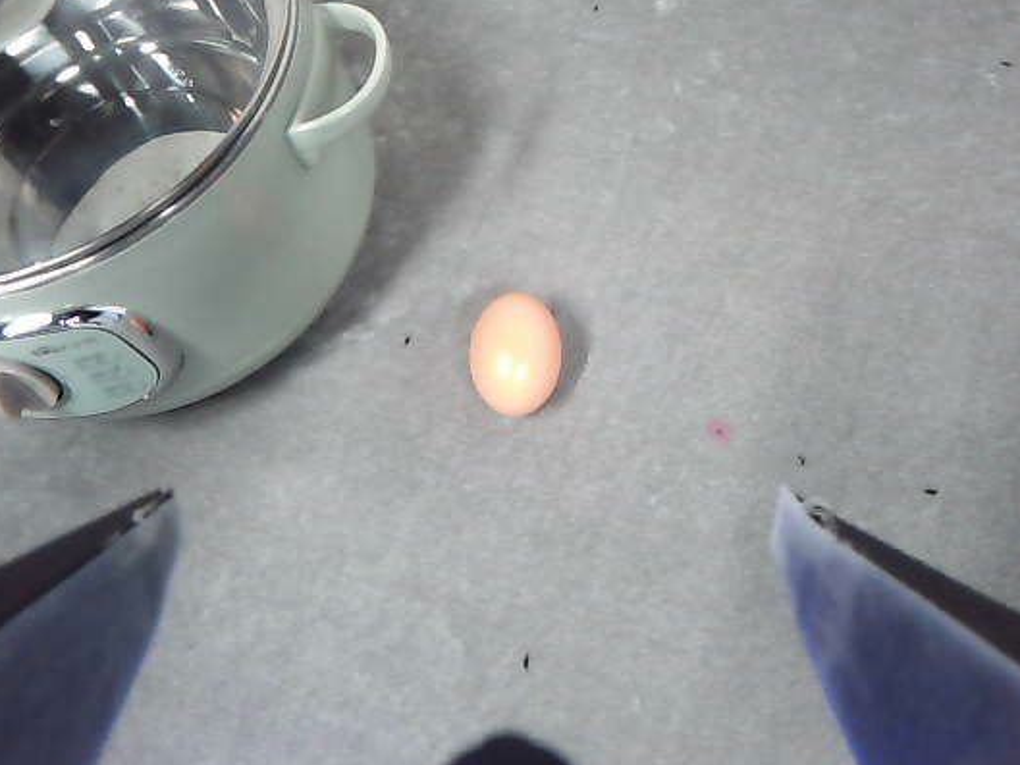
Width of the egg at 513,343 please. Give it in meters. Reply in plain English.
Edge to edge, the egg at 513,343 spans 0.042m.

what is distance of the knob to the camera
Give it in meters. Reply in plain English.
From where the picture was taken, the knob is about 0.352m away.

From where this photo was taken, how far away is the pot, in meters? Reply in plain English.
From where the picture was taken, the pot is about 0.480m away.

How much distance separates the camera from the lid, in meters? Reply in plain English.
The lid has a depth from the camera of 0.451m.

